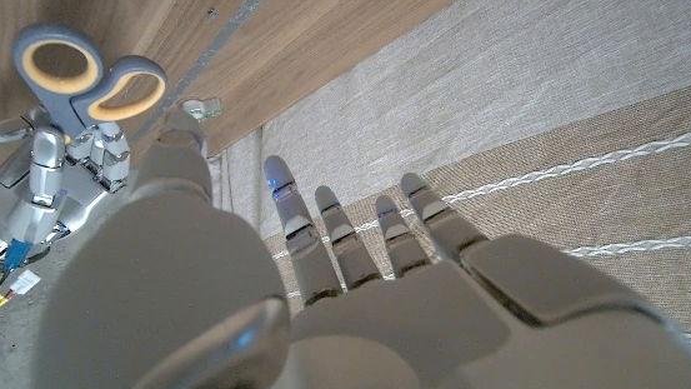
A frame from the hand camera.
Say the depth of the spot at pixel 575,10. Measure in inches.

roughly 15.3 inches

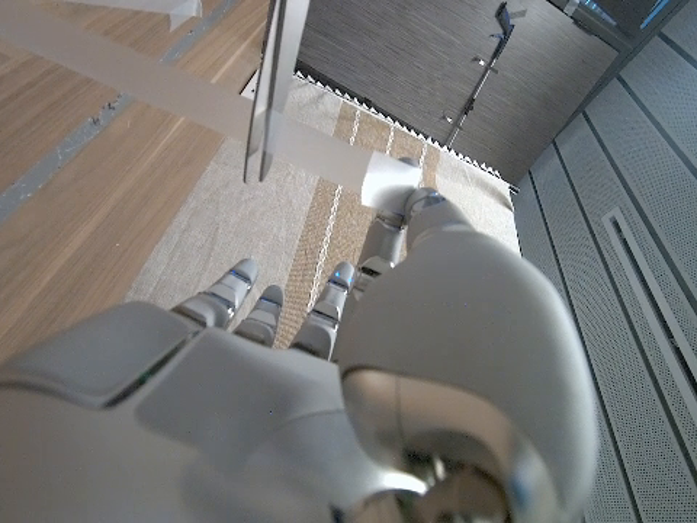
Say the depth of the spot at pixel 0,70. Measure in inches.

roughly 8.1 inches

